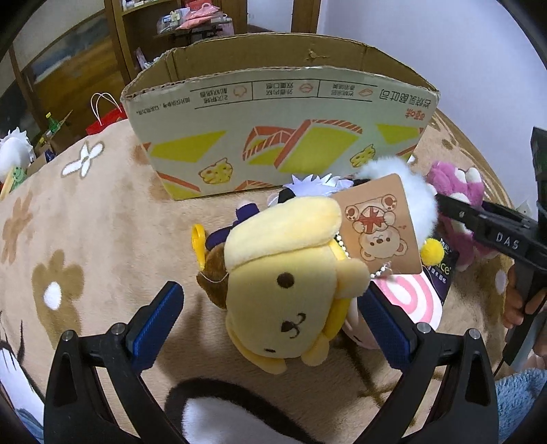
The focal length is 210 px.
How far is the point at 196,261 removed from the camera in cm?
15.6

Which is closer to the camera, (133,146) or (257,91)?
(257,91)

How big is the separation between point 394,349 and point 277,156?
145mm

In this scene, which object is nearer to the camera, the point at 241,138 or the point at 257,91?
the point at 257,91

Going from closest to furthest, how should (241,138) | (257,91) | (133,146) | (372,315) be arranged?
1. (372,315)
2. (257,91)
3. (241,138)
4. (133,146)

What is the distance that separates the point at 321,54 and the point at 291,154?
0.162m

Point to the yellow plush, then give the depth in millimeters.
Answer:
(291, 283), 80 millimeters

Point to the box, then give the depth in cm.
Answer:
[280,137], 14.0 cm

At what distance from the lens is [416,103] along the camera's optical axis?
0.115 metres

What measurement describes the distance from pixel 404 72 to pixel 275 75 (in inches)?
6.12

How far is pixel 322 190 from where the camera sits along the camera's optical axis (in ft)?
0.450

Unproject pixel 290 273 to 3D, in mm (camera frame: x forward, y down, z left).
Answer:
(80, 20, -8)

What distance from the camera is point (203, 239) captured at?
15.1 centimetres

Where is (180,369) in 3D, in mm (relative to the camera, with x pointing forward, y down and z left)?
(113, 104, 64)

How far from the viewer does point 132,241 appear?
160mm

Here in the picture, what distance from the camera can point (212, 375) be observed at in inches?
4.48

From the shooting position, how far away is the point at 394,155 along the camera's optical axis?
16.9 centimetres

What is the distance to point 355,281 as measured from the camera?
78mm

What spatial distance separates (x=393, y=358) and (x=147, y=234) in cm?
19.4
